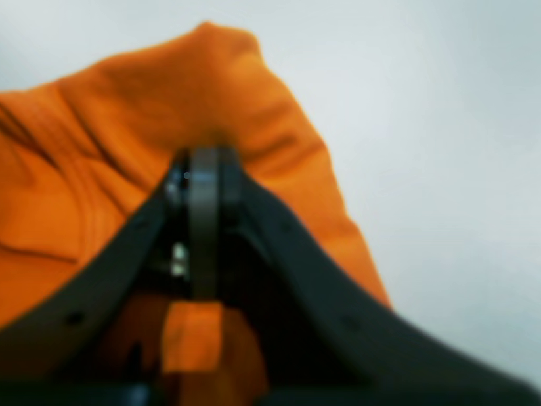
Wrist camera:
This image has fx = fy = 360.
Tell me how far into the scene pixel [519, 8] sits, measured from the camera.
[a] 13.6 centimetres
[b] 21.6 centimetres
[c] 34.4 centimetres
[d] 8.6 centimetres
[a]

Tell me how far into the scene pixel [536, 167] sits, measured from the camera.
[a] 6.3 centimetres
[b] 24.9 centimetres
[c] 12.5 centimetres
[c]

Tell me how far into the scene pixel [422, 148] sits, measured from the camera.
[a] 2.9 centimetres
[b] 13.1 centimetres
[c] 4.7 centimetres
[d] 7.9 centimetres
[b]

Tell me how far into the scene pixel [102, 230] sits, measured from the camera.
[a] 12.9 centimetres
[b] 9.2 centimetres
[a]

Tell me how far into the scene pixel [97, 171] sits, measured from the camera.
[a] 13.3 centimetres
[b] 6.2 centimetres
[a]

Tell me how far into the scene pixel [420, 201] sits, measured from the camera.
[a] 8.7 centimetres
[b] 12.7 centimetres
[b]

